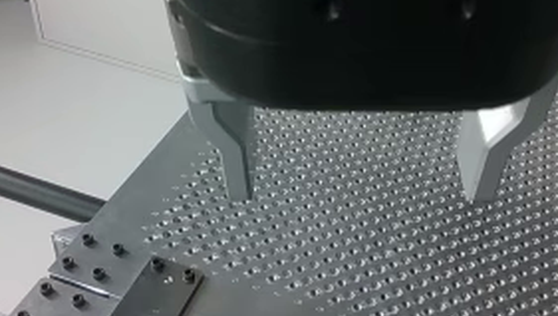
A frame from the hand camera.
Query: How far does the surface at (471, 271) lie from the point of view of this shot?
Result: 56.9 cm
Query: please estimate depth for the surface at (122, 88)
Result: 190.8 cm
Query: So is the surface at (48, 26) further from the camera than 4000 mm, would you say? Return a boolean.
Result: false
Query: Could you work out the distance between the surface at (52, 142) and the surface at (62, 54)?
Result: 44.9 cm
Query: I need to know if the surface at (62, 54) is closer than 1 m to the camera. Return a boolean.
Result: false
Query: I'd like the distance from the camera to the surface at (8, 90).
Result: 185.5 cm
